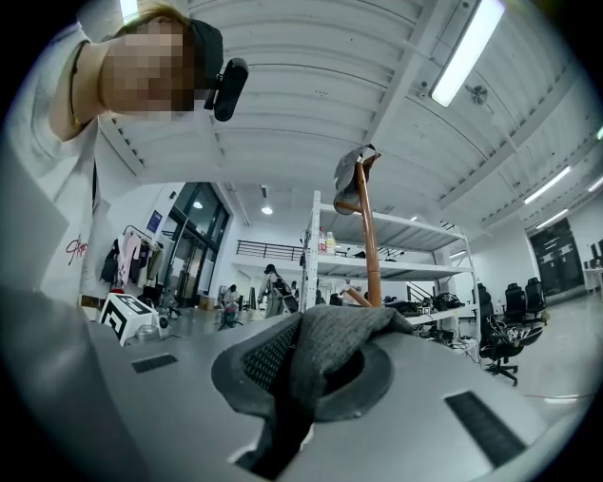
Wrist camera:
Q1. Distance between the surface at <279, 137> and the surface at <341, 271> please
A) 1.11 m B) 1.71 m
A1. B

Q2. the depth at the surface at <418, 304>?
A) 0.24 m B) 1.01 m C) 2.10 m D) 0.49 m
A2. B

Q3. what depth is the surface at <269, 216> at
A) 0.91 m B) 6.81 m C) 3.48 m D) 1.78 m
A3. B

